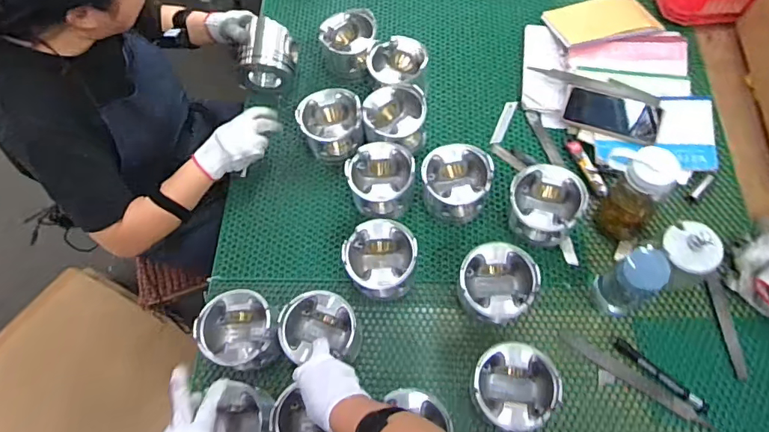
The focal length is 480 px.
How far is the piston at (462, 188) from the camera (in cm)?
81.8
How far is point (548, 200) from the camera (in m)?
0.731
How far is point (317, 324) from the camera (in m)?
0.695
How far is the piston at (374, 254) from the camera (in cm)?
77.3
